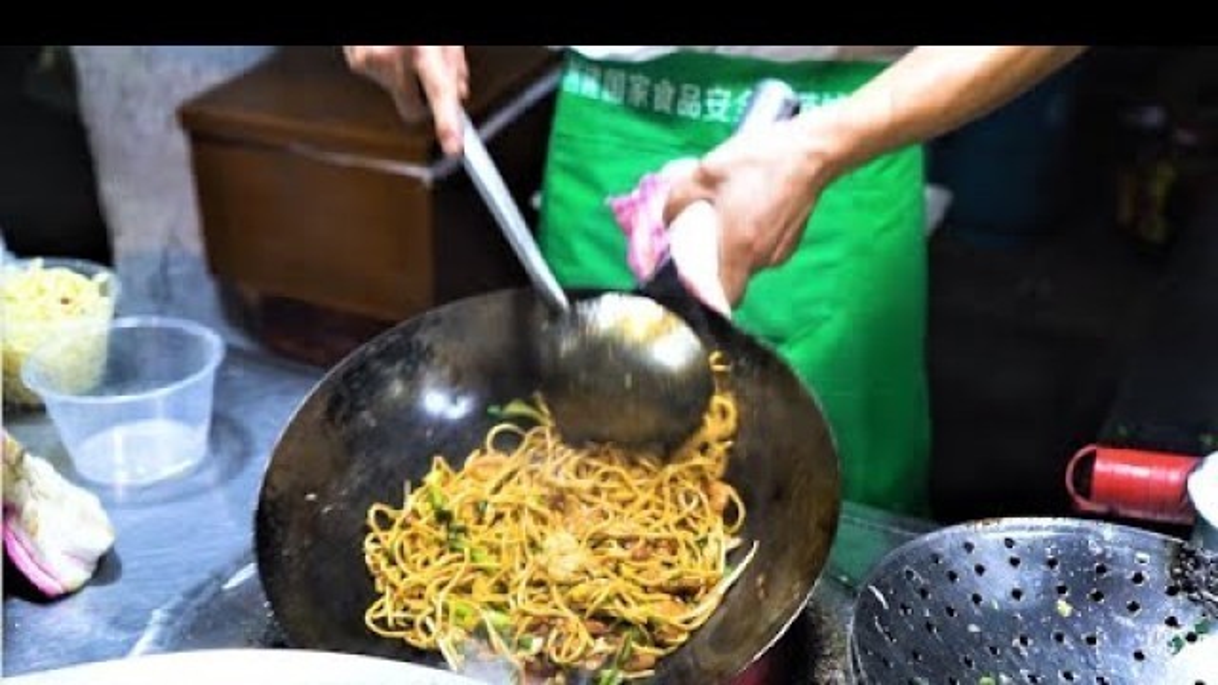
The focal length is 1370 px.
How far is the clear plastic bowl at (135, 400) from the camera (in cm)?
128.8
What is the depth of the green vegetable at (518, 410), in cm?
111.1
